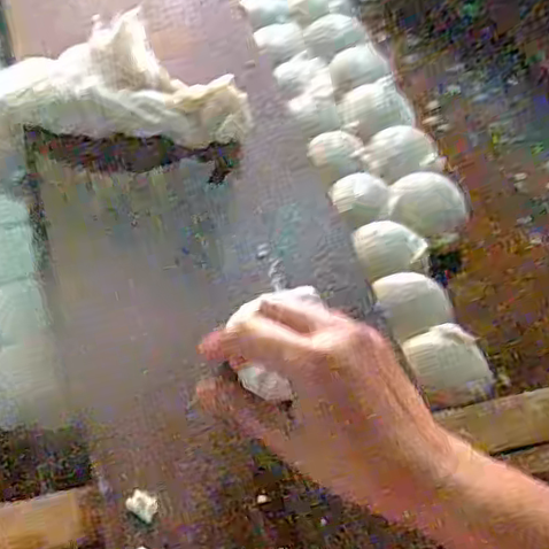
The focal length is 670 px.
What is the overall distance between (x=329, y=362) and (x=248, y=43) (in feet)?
1.413

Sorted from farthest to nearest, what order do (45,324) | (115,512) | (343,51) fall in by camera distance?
1. (343,51)
2. (45,324)
3. (115,512)

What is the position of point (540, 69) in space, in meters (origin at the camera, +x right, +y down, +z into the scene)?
(0.244, -0.186, 0.726)

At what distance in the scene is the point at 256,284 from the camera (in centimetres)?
50.3

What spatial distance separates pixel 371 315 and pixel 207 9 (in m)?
0.357

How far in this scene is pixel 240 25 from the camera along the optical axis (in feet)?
2.221

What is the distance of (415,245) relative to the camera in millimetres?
575

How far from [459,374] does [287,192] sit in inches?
7.45

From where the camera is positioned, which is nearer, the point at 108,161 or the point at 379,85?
the point at 108,161

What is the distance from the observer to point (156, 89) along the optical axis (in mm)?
566

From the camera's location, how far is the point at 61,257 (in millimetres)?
512

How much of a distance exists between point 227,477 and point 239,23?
1.466 ft

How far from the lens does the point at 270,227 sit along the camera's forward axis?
534 mm

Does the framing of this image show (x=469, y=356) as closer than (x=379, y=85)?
Yes

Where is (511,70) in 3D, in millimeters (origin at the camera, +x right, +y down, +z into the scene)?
(223, -191, 742)

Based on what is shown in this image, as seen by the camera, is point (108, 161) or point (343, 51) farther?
point (343, 51)

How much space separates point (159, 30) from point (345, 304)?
0.323m

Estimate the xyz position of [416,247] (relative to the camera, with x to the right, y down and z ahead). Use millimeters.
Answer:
(110, -18, 575)

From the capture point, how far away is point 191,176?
1.811 feet

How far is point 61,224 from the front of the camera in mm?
527

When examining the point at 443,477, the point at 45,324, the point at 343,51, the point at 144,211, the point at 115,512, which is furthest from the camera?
the point at 343,51

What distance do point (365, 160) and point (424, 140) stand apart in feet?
0.181

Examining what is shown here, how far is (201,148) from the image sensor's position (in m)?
0.563
